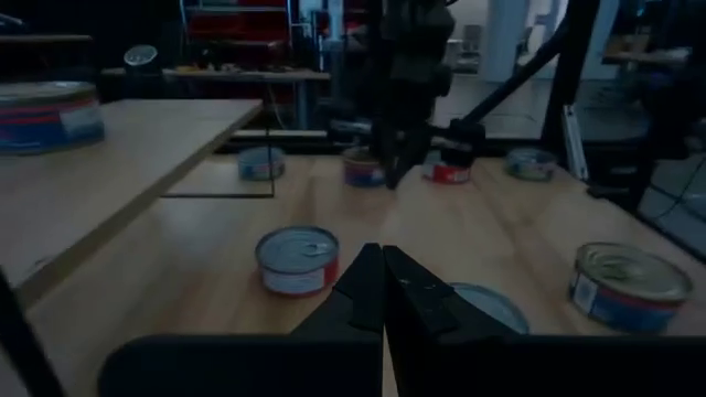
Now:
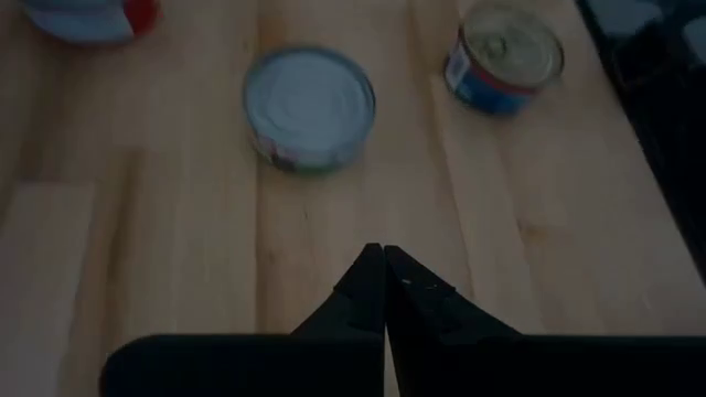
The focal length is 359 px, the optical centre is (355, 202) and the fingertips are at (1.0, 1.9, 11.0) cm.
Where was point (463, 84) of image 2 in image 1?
[596, 307]
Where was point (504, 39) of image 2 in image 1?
[620, 266]
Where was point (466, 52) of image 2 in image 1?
[589, 279]
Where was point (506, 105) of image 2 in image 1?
[651, 321]
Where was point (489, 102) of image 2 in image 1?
[630, 319]
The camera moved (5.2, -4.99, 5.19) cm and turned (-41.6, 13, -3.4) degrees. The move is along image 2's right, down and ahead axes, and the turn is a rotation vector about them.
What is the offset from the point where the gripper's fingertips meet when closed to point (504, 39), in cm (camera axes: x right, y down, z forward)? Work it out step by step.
Match in image 1: (620, 266)
Lens distortion: small
With the camera's turn undone = (620, 266) rotated by (41.6, -13, 3.4) degrees = (537, 6)
Shift in x = 537 − 504 = 33 px
Pixels from centre = 537 − 355 = 182 px
Depth = (focal length × move right − pixels from centre × move ahead) ÷ shift = (359 × 5.2 − 182 × 5.19) ÷ 33 = (1866.8 − 944.58) ÷ 33 = 922.22 ÷ 33 = 27.9 cm
Right of the camera ≈ 11.8 cm
Down from the camera ≈ -12.9 cm
From the fingertips = (right, down, depth) − fingertips = (11.8, -12.9, 27.9) − (1.0, 1.9, 11.0) = (10.8, -14.8, 16.9) cm
Between the fingers? no
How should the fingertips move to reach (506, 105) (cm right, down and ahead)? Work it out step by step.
Match in image 1: (651, 321)
Lens distortion: too large to triangulate
Estimated depth ≈ 28.4 cm
Right of the camera ≈ 12.1 cm
Down from the camera ≈ -7.8 cm
From the fingertips = (right, down, depth) − fingertips = (12.1, -7.8, 28.4) − (1.0, 1.9, 11.0) = (11.1, -9.7, 17.4) cm
Between the fingers? no
